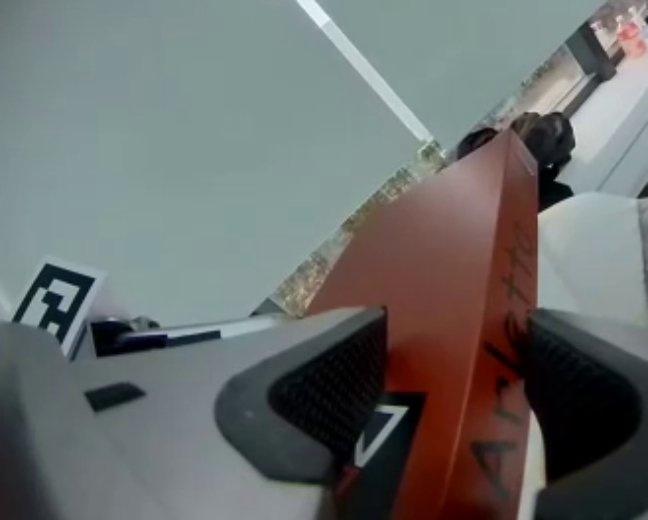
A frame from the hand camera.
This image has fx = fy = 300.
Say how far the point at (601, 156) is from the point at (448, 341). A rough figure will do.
978 millimetres
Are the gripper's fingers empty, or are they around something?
The fingers are around a reddish-brown object.
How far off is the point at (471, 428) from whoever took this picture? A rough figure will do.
Roughly 77 millimetres from the viewpoint.
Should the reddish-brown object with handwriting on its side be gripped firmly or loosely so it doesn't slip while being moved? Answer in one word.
Firmly
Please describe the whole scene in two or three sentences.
A gripper with dark textured finger pads has a reddish-brown object with black handwriting on its side between its fingers. Behind it is a large plain grey-green surface with a white stripe, and a black-and-white square marker is at the left. Some dark items and a white surface can be seen toward the upper right.
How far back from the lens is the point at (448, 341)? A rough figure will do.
Its depth is about 96 millimetres.
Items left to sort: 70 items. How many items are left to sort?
There are 70 items left to sort.
